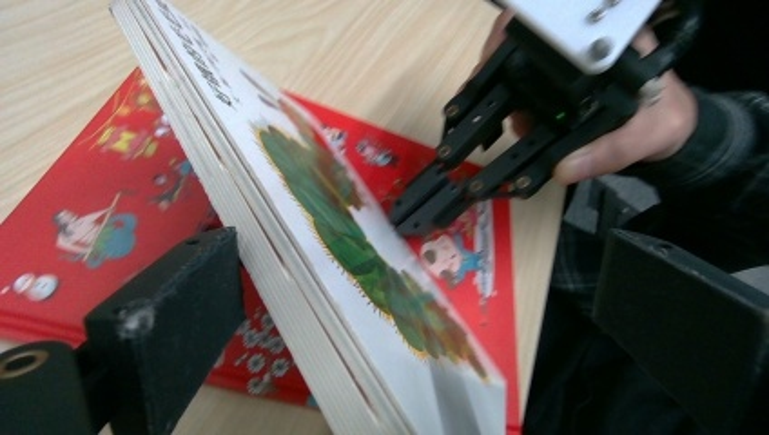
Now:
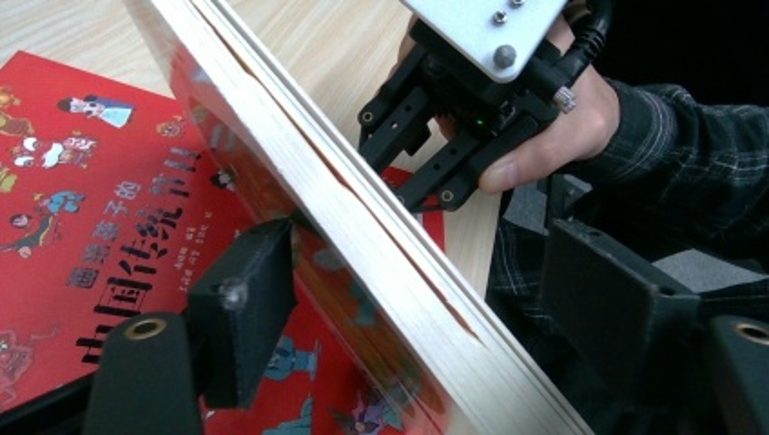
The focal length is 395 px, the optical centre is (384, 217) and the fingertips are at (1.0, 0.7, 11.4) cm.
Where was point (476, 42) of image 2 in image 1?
[572, 36]
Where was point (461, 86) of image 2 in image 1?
[547, 80]
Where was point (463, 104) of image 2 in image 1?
[544, 99]
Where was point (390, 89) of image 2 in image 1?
[476, 85]
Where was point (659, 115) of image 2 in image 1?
[735, 122]
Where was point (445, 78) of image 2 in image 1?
[529, 75]
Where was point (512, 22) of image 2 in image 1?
[608, 18]
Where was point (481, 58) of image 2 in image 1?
[576, 51]
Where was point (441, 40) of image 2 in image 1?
[533, 37]
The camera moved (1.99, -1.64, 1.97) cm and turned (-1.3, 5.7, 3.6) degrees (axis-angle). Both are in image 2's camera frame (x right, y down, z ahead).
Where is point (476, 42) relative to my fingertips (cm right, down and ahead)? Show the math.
In image 1: (572, 36)
Lens distortion: small
With the camera's turn undone = (572, 36) rotated by (1.3, -5.7, -3.6) degrees = (516, 23)
Parallax in x = 516 - 476 = 40 px
Pixels from centre = 516 - 384 = 132 px
Depth = (focal length × move right - pixels from centre × move ahead) / parallax = (395 × 1.99 - 132 × 1.97) / 40 = (786.05 - 260.04) / 40 = 526.01 / 40 = 13.2 cm
Right of the camera = (x - centre x) × depth / focal length = (476 - 384) × 13.2 / 395 = 3.1 cm
Down from the camera = (y - centre y) × depth / focal length = (42 - 217) × 13.2 / 395 = -5.8 cm
Offset = (right, down, depth) - fingertips = (3.1, -5.8, 13.2) - (1.0, 0.7, 11.4) = (2.1, -6.5, 1.8) cm
Between the fingers? no
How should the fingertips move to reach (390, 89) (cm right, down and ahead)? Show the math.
In image 1: (476, 85)
Lens distortion: small
With the camera's turn undone = (476, 85) rotated by (1.3, -5.7, -3.6) degrees = (427, 73)
Parallax in x = 427 - 390 = 37 px
Pixels from centre = 427 - 384 = 43 px
Depth = (focal length × move right - pixels from centre × move ahead) / parallax = (395 × 1.99 - 43 × 1.97) / 37 = (786.05 - 84.71) / 37 = 701.34 / 37 = 19.0 cm
Right of the camera = (x - centre x) × depth / focal length = (390 - 384) × 19.0 / 395 = 0.3 cm
Down from the camera = (y - centre y) × depth / focal length = (89 - 217) × 19.0 / 395 = -6.2 cm
Offset = (right, down, depth) - fingertips = (0.3, -6.2, 19.0) - (1.0, 0.7, 11.4) = (-0.7, -6.9, 7.6) cm
Between the fingers? no
